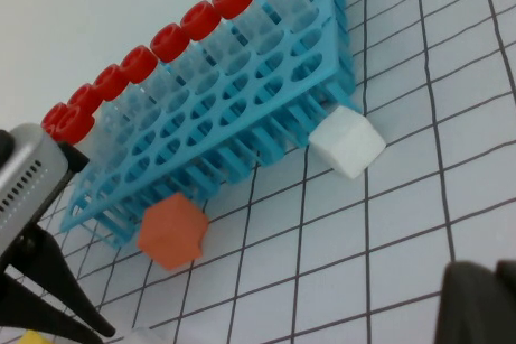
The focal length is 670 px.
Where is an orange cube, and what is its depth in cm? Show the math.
Location: (172, 230)
Opposite edges: (146, 209), (201, 255)
Apparent span = √((201 − 146)² + (255 − 209)²) = 72 px
Real span ≈ 5.1 cm
Distance from the camera = focal length × real span / apparent span = 670 × 5.1 / 72 = 47.5 cm
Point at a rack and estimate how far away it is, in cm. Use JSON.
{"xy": [232, 115], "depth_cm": 46.9}
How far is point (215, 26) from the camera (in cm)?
48.1
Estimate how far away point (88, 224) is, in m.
0.591
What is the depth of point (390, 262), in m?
0.348
